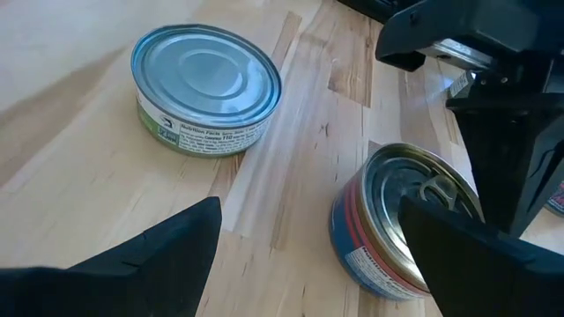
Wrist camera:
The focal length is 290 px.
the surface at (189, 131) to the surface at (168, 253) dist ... 0.091 meters
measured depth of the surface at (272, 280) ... 0.146 meters
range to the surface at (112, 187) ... 0.143 meters
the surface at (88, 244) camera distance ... 0.126 meters
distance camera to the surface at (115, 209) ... 0.138 meters
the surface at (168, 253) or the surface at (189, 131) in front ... The surface at (168, 253)
